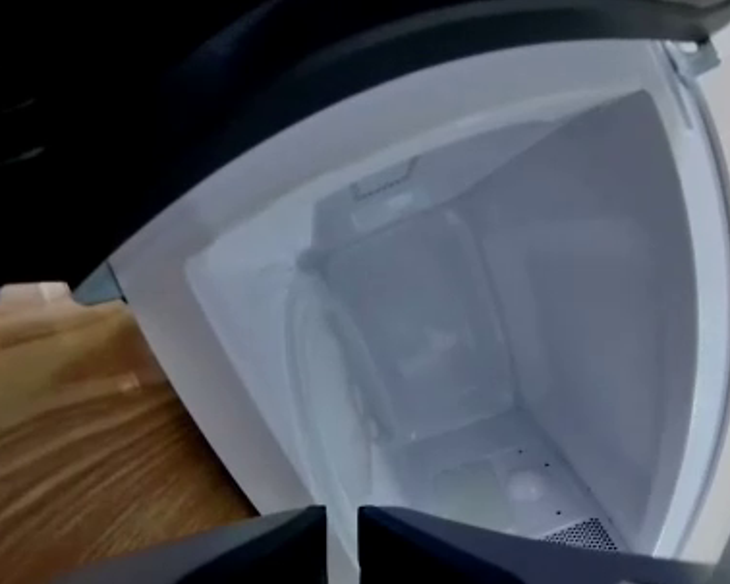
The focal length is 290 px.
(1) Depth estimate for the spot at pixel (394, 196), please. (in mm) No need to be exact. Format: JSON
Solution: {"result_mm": 291}
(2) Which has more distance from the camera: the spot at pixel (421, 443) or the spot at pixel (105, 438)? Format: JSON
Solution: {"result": "spot at pixel (421, 443)"}
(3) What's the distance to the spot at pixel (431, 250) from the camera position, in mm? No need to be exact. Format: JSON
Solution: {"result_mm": 347}
